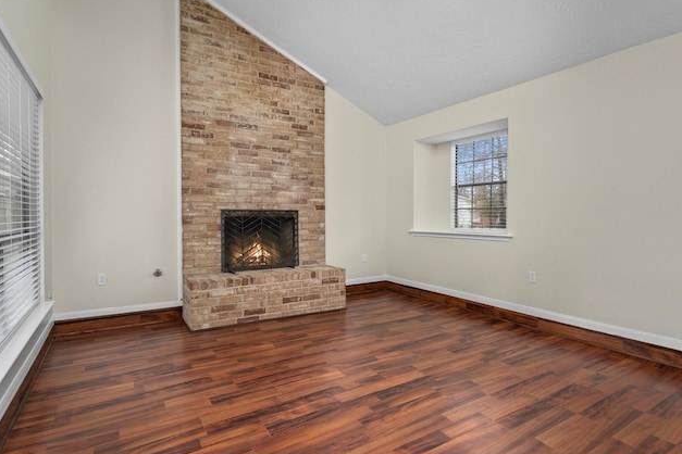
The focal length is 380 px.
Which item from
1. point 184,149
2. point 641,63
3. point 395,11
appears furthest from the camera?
point 184,149

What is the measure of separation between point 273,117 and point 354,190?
1451 mm

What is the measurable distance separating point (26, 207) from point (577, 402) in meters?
3.88

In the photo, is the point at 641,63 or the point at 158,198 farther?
the point at 158,198

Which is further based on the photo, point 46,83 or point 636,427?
point 46,83

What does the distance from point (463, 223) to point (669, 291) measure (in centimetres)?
232

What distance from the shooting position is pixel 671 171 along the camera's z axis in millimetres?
2728

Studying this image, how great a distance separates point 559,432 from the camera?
188 centimetres

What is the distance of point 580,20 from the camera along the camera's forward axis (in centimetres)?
282

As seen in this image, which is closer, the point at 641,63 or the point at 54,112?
the point at 641,63

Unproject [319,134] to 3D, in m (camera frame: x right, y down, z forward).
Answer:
(-0.28, -1.20, 4.93)

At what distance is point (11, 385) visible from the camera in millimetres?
2033

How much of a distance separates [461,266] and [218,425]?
10.7 ft

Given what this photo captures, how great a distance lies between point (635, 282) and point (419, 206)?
2.60m

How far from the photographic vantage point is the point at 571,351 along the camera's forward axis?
298 cm

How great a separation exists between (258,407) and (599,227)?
2951 millimetres

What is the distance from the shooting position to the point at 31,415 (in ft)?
6.77

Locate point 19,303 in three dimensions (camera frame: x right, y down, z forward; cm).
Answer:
(-213, 51, 254)

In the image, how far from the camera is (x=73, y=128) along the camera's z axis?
11.7 feet

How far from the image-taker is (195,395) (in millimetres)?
2284

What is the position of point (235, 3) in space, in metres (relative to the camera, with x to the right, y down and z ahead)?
(-1.13, -2.39, 4.08)

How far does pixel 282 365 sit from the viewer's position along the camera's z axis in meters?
2.73

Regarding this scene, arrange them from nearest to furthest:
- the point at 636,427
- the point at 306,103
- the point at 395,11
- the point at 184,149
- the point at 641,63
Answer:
1. the point at 636,427
2. the point at 641,63
3. the point at 395,11
4. the point at 184,149
5. the point at 306,103
